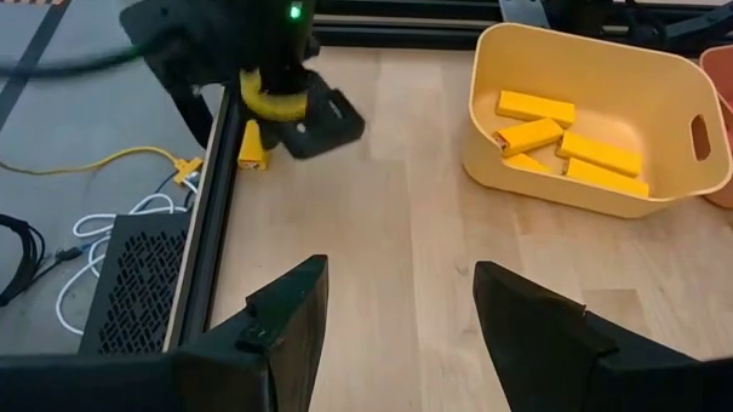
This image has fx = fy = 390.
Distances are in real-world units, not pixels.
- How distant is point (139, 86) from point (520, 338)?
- 173.9 centimeters
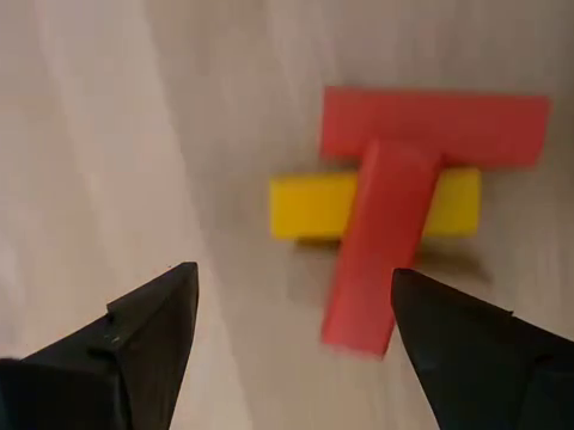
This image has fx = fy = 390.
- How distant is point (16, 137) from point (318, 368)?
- 17.3 centimeters
